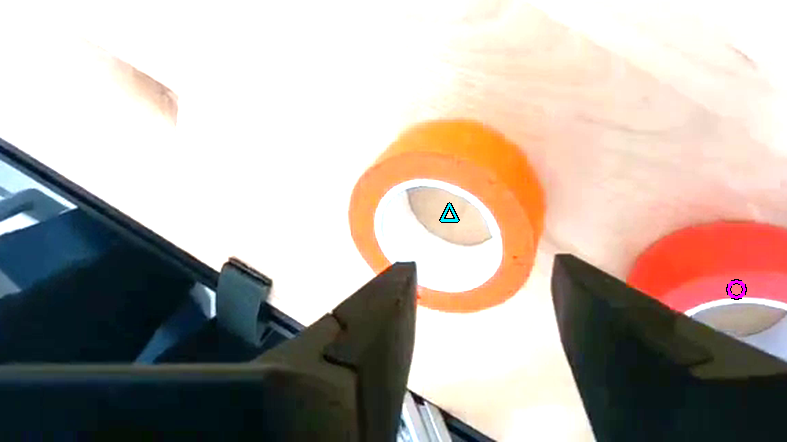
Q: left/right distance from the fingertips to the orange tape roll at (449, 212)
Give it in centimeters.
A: left 0.7 centimetres
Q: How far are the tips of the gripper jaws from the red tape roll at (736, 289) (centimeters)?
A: approximately 6.8 centimetres
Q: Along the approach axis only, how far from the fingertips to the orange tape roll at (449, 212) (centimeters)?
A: approximately 5.7 centimetres
